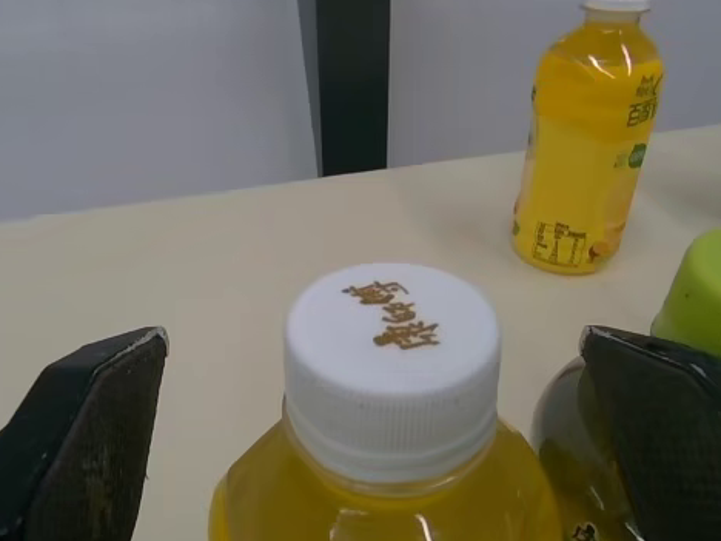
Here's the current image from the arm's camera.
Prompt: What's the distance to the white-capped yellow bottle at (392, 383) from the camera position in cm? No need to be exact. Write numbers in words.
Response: seven centimetres

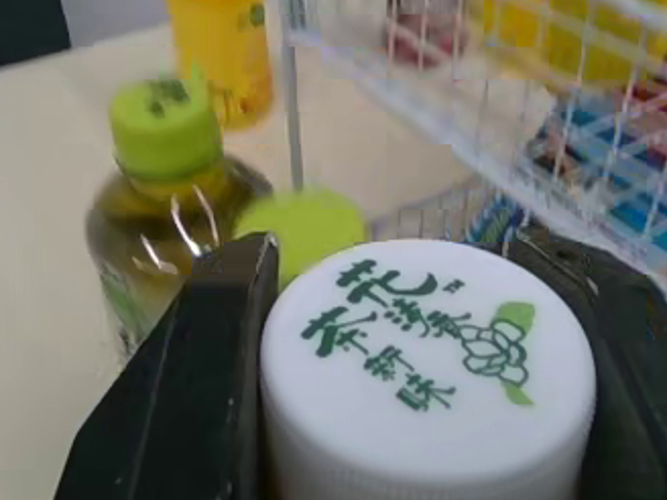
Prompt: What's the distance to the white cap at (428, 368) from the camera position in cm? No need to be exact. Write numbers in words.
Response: seven centimetres

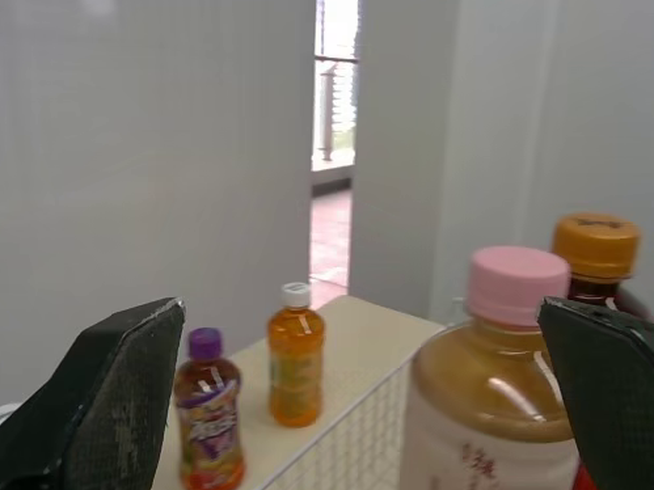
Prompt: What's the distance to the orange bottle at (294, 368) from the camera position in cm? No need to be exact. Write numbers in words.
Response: fifty-three centimetres

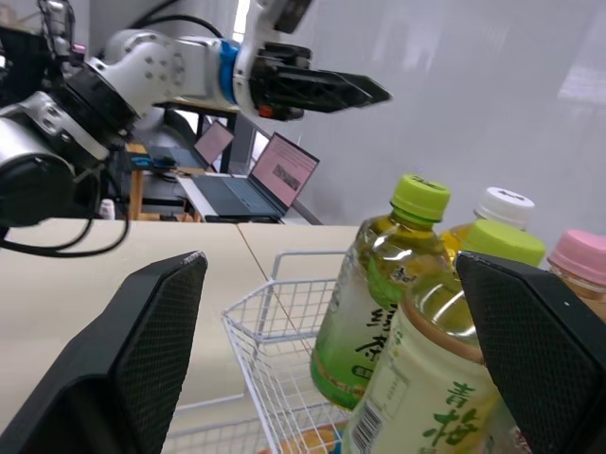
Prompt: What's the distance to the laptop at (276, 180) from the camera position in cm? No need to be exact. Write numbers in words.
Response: one hundred twenty-one centimetres

